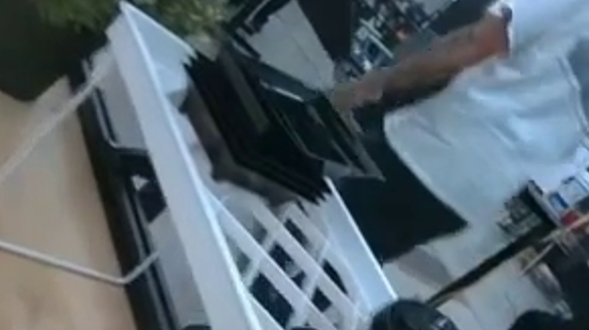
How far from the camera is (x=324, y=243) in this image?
11.84 inches

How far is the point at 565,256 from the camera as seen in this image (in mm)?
2993

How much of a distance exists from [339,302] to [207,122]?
8.9 cm

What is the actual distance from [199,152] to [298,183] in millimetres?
46

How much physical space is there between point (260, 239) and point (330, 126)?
8.2 centimetres

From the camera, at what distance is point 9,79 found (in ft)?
1.478

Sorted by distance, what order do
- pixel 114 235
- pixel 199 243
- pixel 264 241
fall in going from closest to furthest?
pixel 199 243 < pixel 264 241 < pixel 114 235

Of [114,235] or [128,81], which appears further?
[114,235]

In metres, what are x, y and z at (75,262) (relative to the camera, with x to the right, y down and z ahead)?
(-0.133, 0.059, 0.383)

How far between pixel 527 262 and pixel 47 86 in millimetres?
3134

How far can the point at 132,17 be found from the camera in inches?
10.95

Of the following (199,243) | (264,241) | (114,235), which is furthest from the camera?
(114,235)

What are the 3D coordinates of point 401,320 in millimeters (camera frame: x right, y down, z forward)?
(34, 51, 219)

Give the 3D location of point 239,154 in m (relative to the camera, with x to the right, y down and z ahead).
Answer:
(-0.021, -0.003, 0.247)

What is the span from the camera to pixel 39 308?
1.081ft

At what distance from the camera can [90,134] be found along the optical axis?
0.503 m

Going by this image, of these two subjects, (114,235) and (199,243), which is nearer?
(199,243)

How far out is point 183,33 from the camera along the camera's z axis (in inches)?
16.73

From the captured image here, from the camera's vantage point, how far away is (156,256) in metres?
0.425

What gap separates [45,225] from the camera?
15.12 inches

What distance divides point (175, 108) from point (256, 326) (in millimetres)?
109

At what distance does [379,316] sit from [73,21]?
26.7cm
